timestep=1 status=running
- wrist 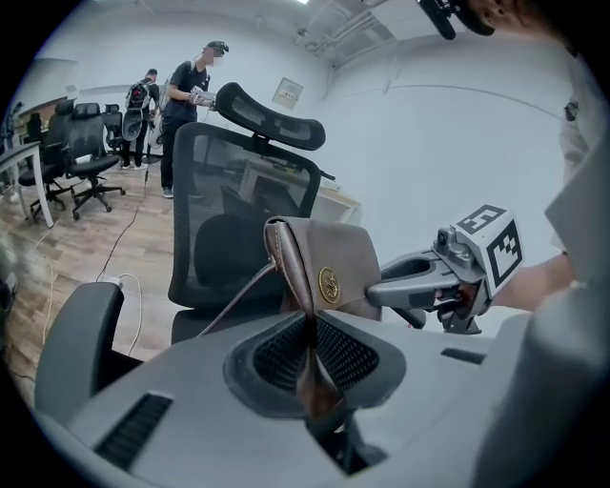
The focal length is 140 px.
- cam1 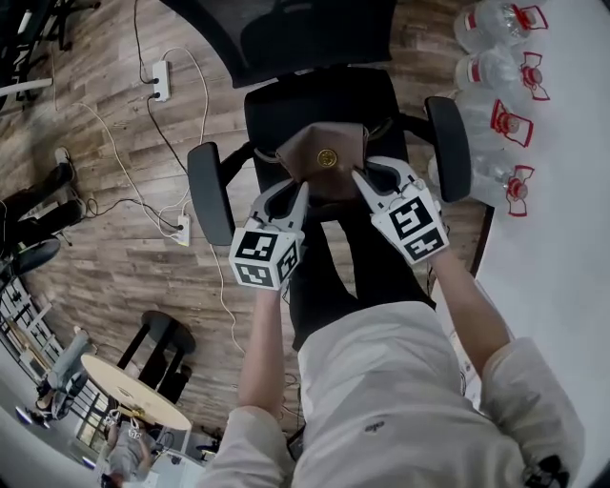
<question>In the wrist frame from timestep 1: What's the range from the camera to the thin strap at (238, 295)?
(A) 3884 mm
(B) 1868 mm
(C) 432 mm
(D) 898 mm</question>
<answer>C</answer>
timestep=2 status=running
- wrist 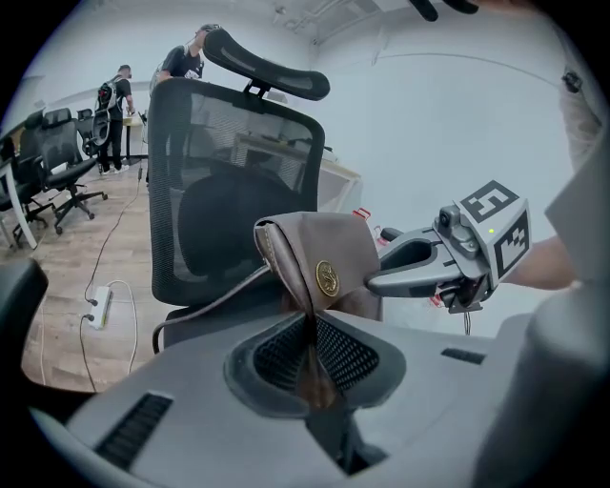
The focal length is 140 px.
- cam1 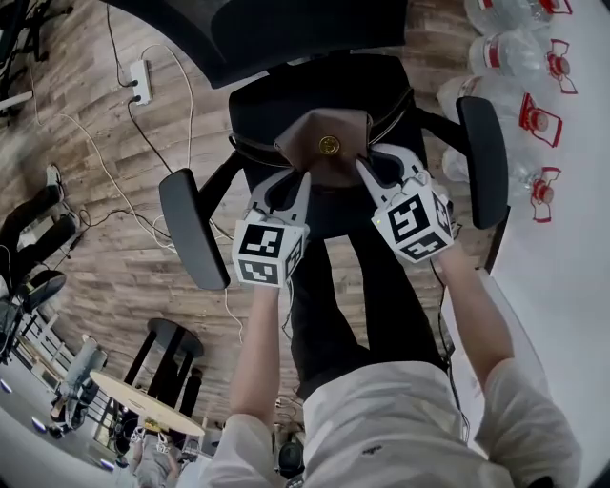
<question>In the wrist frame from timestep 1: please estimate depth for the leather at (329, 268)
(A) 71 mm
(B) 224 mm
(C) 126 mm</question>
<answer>C</answer>
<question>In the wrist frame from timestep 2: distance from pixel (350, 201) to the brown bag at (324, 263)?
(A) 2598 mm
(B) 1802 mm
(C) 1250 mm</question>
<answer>C</answer>
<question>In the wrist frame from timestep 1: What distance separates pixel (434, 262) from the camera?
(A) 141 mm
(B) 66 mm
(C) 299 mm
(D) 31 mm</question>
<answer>A</answer>
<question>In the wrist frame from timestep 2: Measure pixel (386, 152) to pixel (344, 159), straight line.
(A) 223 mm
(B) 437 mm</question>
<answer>B</answer>
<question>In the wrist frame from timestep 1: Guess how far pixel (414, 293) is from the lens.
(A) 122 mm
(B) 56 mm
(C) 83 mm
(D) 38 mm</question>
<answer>A</answer>
